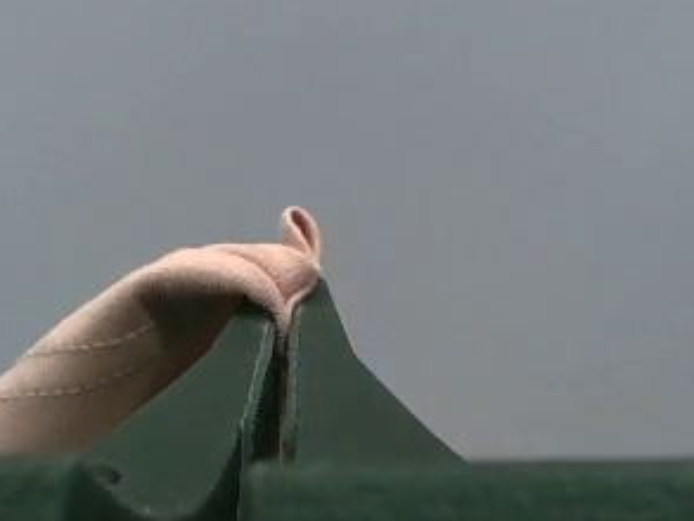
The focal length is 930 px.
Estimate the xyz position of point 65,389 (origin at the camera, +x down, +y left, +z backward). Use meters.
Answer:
(0.019, 0.041, -0.137)

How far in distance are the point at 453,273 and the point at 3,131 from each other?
1.350ft

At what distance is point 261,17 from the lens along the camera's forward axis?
0.714 metres

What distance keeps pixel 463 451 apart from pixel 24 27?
0.519 metres

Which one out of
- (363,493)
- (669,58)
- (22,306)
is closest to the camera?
(363,493)

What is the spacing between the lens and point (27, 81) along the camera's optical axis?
0.783 metres

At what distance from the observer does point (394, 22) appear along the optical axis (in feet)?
2.273

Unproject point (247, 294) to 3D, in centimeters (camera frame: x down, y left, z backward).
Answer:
(0.5, 1.4, -13.5)

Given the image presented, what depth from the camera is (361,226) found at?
762mm

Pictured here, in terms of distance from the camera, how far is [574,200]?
71.4 centimetres

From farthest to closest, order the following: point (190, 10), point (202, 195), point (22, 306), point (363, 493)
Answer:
point (22, 306) → point (202, 195) → point (190, 10) → point (363, 493)

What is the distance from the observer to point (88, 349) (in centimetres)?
13.8

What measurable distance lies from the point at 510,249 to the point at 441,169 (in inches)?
3.32

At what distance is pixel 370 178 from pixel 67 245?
0.291m

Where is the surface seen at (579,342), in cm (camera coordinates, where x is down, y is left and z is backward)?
(6.4, -18.5, -75.8)

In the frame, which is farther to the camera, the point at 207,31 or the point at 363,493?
the point at 207,31

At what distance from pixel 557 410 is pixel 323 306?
27.02 inches

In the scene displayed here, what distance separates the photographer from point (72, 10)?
2.455 ft

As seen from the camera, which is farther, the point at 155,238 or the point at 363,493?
the point at 155,238

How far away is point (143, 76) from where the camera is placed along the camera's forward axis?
2.482 ft

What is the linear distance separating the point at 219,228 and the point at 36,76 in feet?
0.668

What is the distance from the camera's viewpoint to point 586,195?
71.1 centimetres
